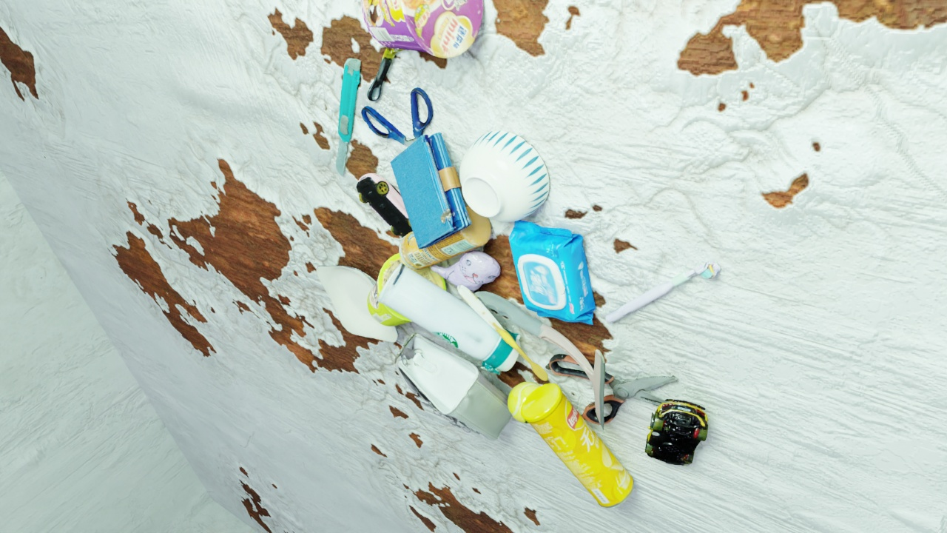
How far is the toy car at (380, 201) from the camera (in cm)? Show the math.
Endpoints: (359, 178), (411, 230)
Actual span ≈ 11.1 cm
Span in pixels = √((411 - 359)² + (230 - 178)²) = 74 px
Focal length ≈ 680 px
Depth = focal length × actual span / span in pixels = 680 × 11.1 / 74 = 102.0 cm
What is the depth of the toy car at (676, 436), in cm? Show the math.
Endpoints: (675, 399), (675, 464)
Actual span ≈ 8.8 cm
Span in pixels = 464 - 399 = 65 px
Depth = focal length × actual span / span in pixels = 680 × 8.8 / 65 = 92.1 cm
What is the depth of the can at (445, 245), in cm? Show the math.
Endpoints: (400, 261), (489, 220)
Actual span ≈ 13.8 cm
Span in pixels = √((489 - 400)² + (261 - 220)²) = 98 px
Depth = focal length × actual span / span in pixels = 680 × 13.8 / 98 = 95.8 cm
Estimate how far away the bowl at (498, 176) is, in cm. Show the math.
Endpoints: (458, 175), (549, 175)
Actual span ≈ 11.2 cm
Span in pixels = 549 - 458 = 91 px
Depth = focal length × actual span / span in pixels = 680 × 11.2 / 91 = 83.7 cm
